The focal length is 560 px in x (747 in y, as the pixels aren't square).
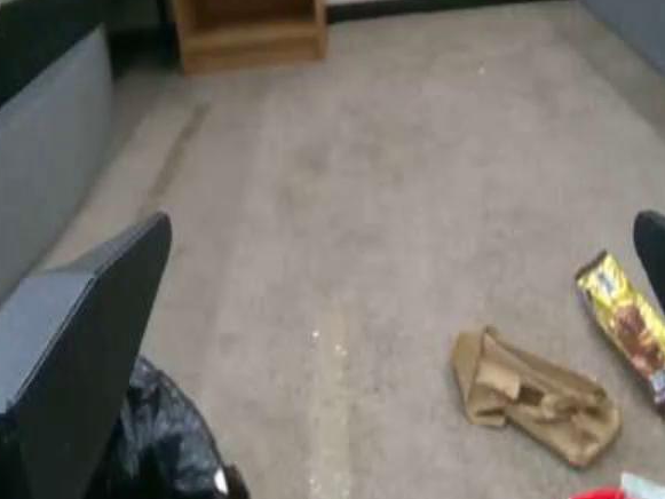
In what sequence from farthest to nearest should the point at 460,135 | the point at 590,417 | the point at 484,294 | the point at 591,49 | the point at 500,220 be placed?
the point at 591,49, the point at 460,135, the point at 500,220, the point at 484,294, the point at 590,417

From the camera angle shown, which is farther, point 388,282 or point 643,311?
point 388,282

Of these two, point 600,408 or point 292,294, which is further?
point 292,294

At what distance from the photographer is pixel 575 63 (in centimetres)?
135.7

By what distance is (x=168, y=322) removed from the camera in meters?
0.786

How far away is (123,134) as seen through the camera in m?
1.307

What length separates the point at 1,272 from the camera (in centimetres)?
86.1

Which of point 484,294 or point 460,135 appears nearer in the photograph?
point 484,294

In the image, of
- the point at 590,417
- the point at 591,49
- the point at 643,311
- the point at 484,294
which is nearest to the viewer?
the point at 590,417

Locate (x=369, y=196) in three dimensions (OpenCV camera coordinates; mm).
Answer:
(66, -71, 986)

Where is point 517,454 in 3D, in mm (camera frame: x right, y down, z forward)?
(187, 155, 562)

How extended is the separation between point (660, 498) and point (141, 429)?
389 mm

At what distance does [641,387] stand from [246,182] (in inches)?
28.20

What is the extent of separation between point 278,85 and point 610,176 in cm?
82.8

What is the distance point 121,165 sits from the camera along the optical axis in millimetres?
1180

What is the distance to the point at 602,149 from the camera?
1014mm

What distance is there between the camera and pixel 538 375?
57.6 cm

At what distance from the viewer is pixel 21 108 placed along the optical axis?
2.983ft

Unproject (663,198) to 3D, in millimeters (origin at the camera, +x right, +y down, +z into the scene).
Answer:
(532, -61, 875)

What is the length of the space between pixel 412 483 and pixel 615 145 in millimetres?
725

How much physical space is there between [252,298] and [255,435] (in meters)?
0.210

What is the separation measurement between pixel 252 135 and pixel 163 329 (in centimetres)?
52.4

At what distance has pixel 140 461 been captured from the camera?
244mm
